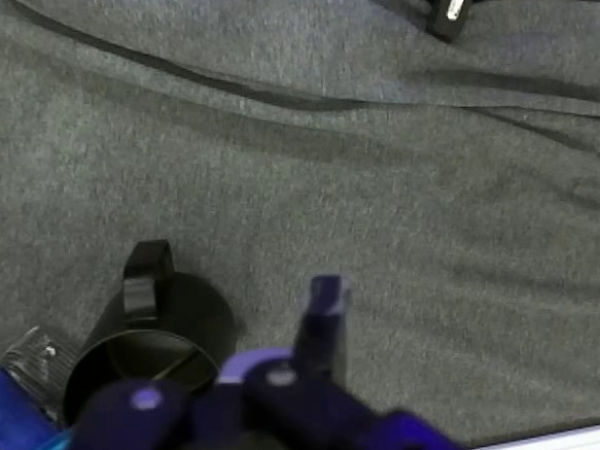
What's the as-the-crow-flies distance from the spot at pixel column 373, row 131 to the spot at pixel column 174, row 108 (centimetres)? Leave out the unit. 12
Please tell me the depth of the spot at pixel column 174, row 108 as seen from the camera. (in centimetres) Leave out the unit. 46
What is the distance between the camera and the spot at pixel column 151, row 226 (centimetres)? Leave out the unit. 48
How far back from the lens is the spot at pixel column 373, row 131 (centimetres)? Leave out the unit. 45
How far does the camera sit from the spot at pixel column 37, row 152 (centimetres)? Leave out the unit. 47
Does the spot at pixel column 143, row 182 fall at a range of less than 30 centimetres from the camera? Nope
